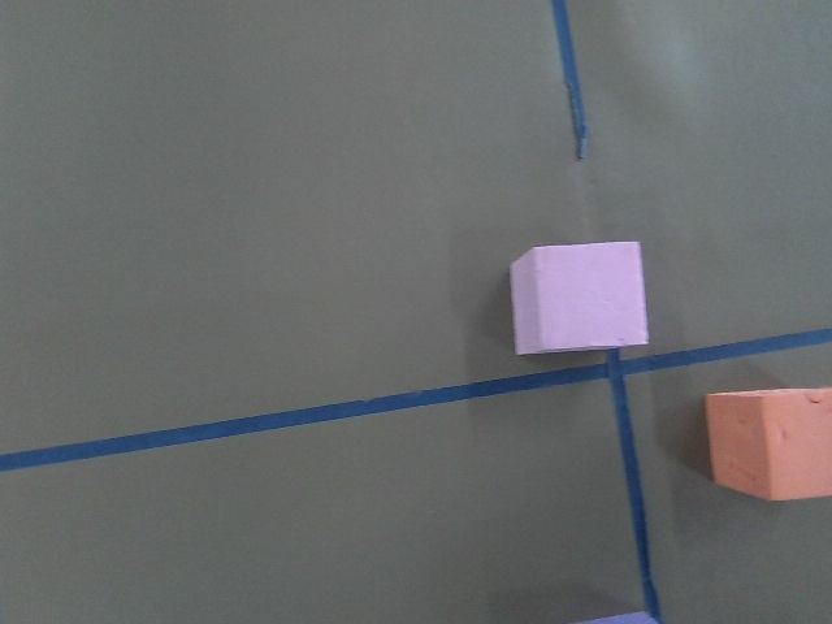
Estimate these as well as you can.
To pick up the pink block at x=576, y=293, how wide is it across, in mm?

about 80 millimetres

